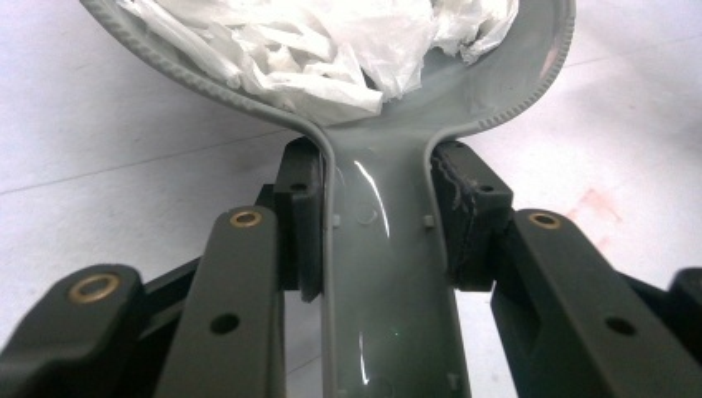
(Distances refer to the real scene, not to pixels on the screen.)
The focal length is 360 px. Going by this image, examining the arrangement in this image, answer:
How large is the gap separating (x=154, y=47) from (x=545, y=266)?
0.312 ft

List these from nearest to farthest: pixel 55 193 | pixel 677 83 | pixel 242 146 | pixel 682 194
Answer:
pixel 55 193
pixel 242 146
pixel 682 194
pixel 677 83

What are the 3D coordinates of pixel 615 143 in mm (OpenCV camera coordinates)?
(175, -37, 237)

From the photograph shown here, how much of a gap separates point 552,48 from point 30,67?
187mm

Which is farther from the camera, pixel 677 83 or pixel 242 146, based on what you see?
pixel 677 83

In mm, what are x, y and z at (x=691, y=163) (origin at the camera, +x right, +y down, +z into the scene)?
(243, -26, 256)

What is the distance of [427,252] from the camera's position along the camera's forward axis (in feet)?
0.274

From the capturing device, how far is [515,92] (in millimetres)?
110

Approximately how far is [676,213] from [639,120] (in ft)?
0.248

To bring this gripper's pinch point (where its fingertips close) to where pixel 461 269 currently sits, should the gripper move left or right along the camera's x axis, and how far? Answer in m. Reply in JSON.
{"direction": "right", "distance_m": 0.020}

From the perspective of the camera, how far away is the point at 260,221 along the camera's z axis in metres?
0.072

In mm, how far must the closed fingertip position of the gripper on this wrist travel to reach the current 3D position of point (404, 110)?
26

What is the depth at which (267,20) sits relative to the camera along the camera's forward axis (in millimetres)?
108

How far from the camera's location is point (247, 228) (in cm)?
7.0

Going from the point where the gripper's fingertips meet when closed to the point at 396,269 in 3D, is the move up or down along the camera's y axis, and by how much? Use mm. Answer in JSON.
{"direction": "down", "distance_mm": 21}

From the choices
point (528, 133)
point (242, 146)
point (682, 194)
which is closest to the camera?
point (242, 146)

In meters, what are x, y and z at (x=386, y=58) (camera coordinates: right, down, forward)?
(0.011, -0.043, 0.110)

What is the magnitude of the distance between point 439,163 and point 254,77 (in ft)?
0.175

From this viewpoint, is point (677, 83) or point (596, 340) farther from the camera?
point (677, 83)

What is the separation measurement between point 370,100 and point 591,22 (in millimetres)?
310

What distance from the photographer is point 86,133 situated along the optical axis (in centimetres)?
13.2

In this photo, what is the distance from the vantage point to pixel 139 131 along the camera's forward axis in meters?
0.138

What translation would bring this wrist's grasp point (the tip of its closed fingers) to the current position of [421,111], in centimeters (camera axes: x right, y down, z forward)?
(1.7, -2.2, 0.3)

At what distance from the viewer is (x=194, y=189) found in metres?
0.135

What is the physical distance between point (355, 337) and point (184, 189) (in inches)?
3.66

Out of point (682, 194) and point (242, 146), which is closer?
point (242, 146)

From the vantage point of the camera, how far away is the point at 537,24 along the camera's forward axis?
0.410 feet
